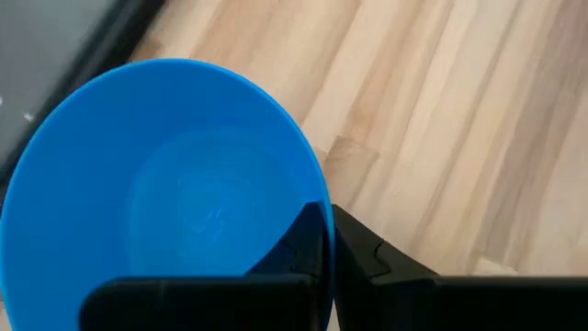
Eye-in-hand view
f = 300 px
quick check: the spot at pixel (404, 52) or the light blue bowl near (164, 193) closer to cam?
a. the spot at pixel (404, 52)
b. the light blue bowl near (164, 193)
b.
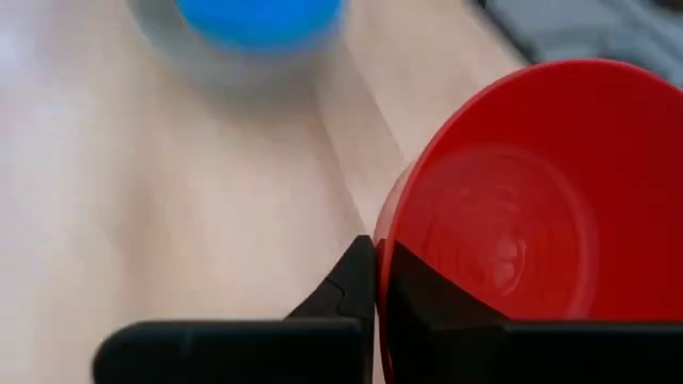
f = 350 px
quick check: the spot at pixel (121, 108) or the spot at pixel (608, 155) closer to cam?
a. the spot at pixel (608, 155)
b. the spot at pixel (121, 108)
a.
